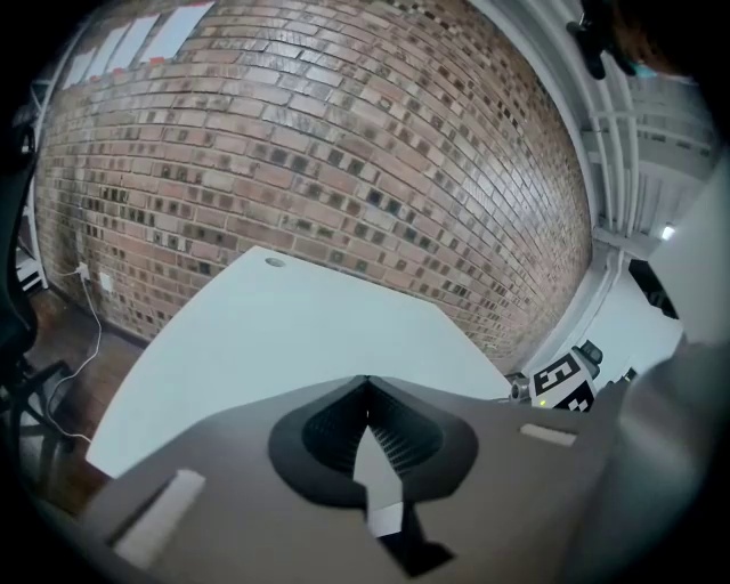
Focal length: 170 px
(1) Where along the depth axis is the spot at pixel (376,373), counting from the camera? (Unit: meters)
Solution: Roughly 0.265 meters
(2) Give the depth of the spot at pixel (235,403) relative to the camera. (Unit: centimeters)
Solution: Roughly 13.2 centimeters
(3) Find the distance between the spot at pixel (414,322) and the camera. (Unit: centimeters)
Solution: Roughly 51.5 centimeters
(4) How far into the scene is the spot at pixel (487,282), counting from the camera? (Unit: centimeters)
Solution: Roughly 85.9 centimeters
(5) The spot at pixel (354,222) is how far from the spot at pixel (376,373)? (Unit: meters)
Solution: Roughly 0.470 meters
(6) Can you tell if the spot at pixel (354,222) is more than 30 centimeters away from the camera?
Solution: Yes
